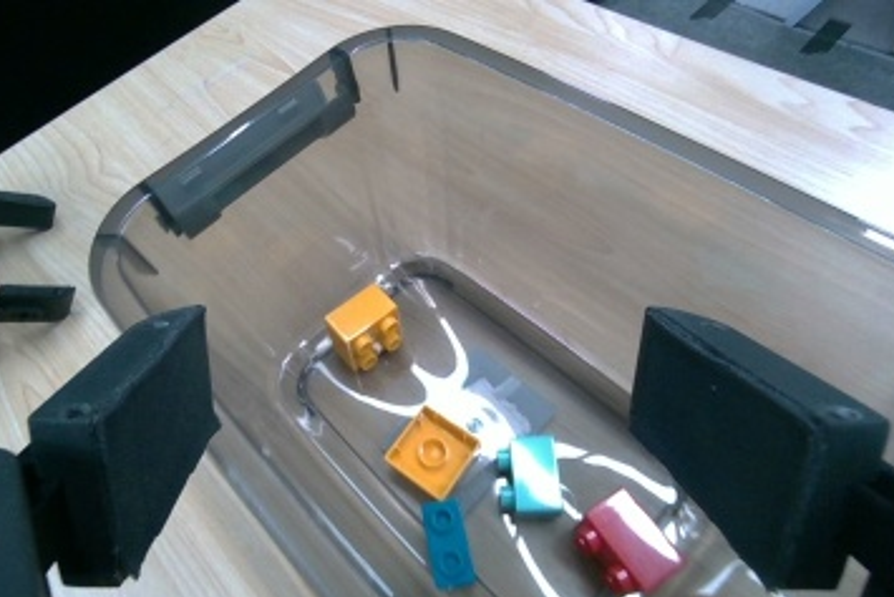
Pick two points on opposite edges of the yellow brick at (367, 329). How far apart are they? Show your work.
True span ≈ 3.1 cm
Opposite edges: (347, 299), (382, 351)
Span in pixels = √((382 - 347)² + (351 - 299)²) = 63 px
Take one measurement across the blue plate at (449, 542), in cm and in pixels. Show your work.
True span ≈ 1.6 cm
Opposite edges: (428, 549), (467, 540)
Span in pixels = √((467 - 428)² + (549 - 540)²) = 40 px
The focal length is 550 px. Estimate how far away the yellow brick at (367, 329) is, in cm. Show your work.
Distance from the camera = focal length × true span / span in pixels = 550 × 3.1 / 63 = 27.1 cm
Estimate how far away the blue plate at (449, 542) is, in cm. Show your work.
Distance from the camera = focal length × true span / span in pixels = 550 × 1.6 / 40 = 22.0 cm
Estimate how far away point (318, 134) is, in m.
0.233
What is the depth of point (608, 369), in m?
0.261
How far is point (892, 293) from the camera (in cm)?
14.4
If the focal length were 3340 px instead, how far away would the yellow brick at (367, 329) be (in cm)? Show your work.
Distance from the camera = focal length × true span / span in pixels = 3340 × 3.1 / 63 = 164.3 cm
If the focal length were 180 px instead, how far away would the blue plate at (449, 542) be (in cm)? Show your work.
Distance from the camera = focal length × true span / span in pixels = 180 × 1.6 / 40 = 7.2 cm
